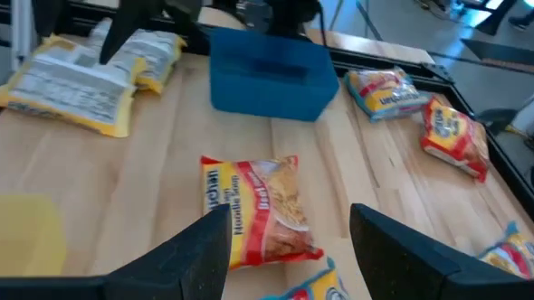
Am I, at my fingertips, closer than 5 inches to the red-orange packet at (261,212)?
nope

